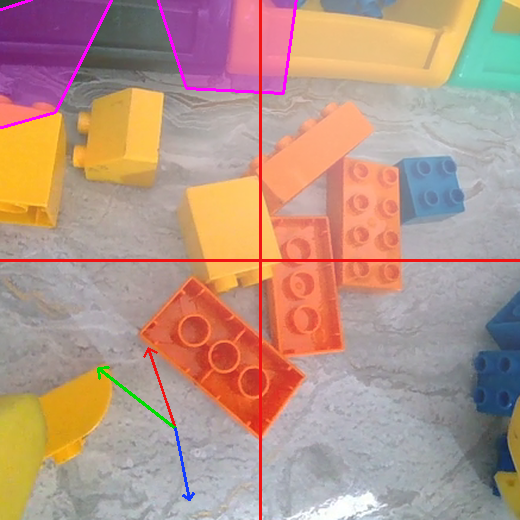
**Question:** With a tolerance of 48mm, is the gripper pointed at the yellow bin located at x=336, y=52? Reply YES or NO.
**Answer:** NO.

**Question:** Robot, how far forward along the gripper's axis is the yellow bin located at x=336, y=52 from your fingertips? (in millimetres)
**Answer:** 169

